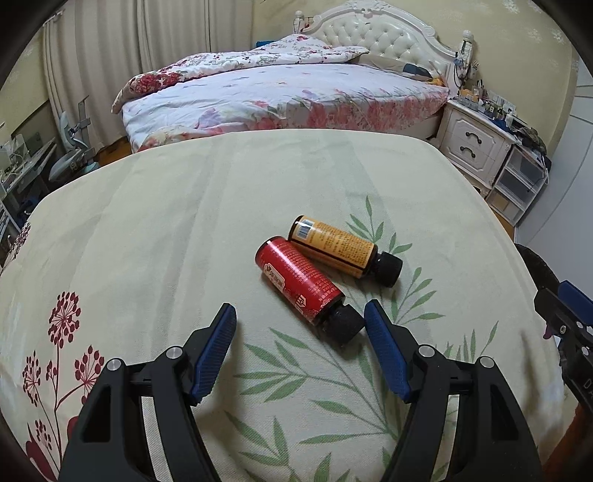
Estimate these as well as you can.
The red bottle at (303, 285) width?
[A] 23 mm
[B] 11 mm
A
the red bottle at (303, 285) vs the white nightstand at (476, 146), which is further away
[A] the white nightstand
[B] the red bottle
A
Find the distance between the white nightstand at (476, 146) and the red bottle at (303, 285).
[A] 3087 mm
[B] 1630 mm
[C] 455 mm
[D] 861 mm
B
